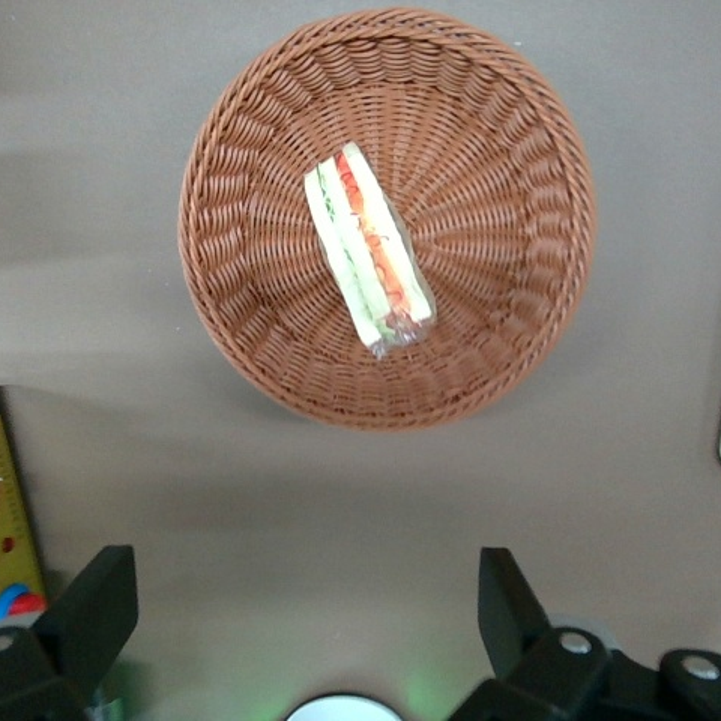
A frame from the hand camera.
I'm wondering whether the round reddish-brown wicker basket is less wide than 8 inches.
nope

